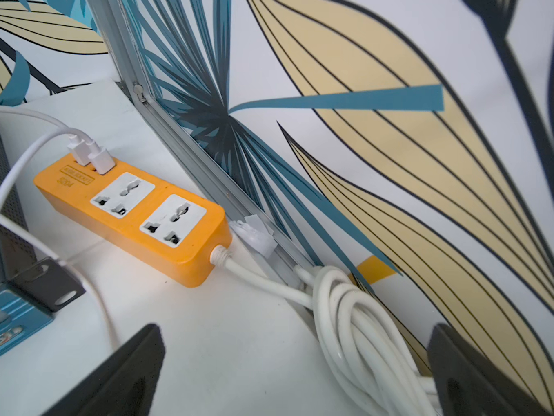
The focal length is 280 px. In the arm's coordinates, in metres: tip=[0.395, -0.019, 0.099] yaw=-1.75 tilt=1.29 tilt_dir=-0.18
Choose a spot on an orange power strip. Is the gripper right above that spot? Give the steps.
Orange power strip: at (134, 211)
Spot straight below the gripper: (295, 402)
Gap right in the image ≈ -0.119 m
Gap up in the image ≈ 0.097 m
Image right, in the arm's axes = (cos(yaw), sin(yaw)) = (cos(-1.75), sin(-1.75)) = (-0.178, -0.984)
Image up, in the arm's axes = (-sin(yaw), cos(yaw)) = (0.984, -0.178)
Move = gap right · image right + gap up · image up = -0.119 · (-0.178, -0.984) + 0.097 · (0.984, -0.178) = (0.117, 0.100) m
New position = tip + move = (0.395, -0.019) + (0.117, 0.100) = (0.512, 0.081) m
Distance to move = √(0.117² + 0.100²) = 0.154 m
Lined up (within 0.02 m)? 0.154 ≥ 0.02, so no
